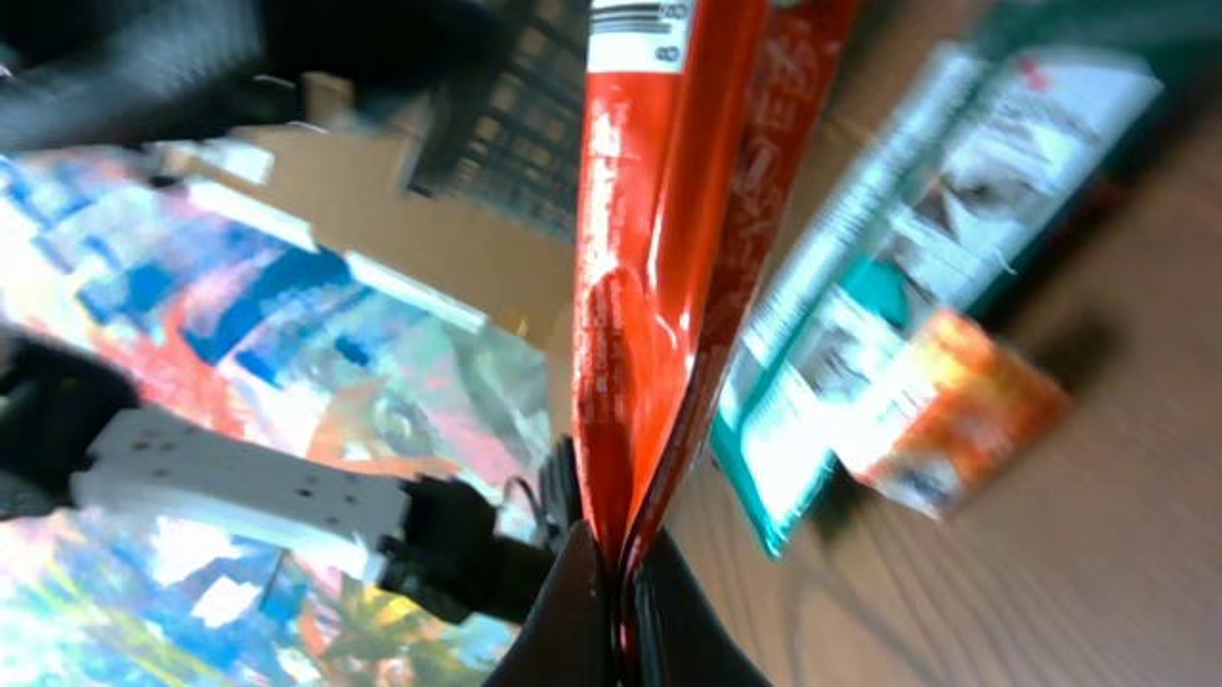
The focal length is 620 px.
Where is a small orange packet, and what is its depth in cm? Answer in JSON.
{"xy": [961, 403], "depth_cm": 23.4}
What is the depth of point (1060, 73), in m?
0.26
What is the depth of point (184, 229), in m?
0.93
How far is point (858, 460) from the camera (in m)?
0.25
